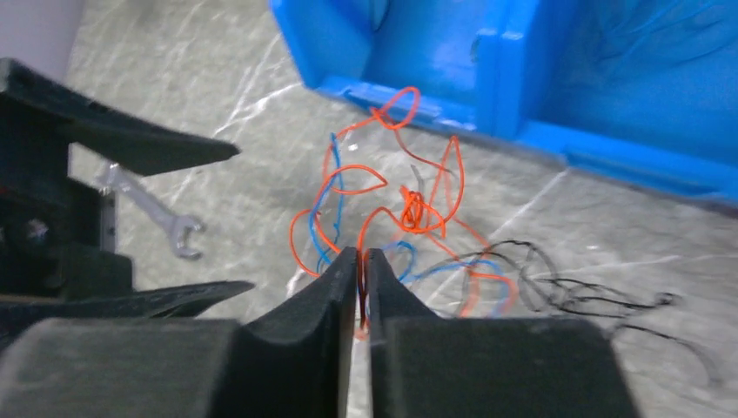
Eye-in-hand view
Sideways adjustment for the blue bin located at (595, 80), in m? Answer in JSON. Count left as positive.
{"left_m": -0.154}
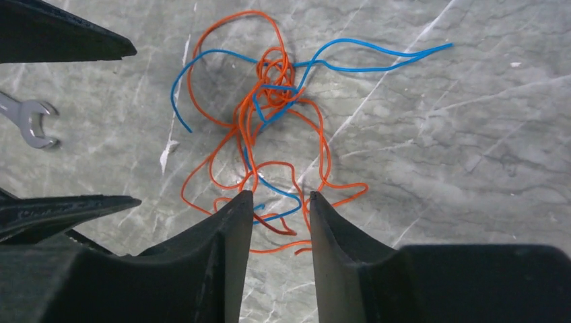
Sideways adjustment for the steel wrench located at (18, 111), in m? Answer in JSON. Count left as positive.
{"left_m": 0.268}
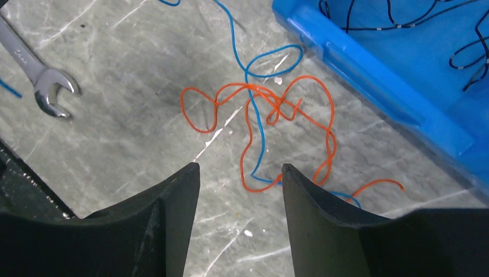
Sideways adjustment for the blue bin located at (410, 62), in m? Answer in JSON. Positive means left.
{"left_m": -0.124}
